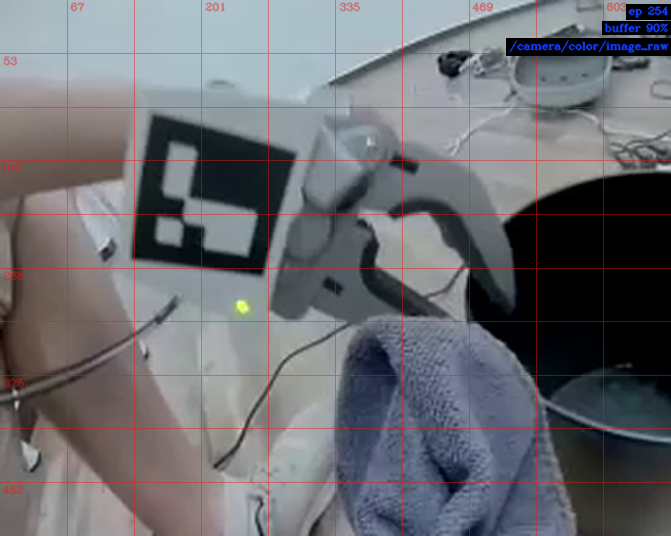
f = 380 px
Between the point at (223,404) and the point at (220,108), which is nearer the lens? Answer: The point at (220,108), it seems.
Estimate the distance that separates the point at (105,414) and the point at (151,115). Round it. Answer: Estimated: 11 in.
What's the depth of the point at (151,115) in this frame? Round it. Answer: About 5 in from the camera.
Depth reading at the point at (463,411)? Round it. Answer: About 3 in from the camera.
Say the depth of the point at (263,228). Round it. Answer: Estimated at 6 in.
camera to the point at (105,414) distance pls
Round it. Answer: Looks like 12 in.
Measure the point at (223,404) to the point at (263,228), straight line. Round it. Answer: It comes to 25 in.
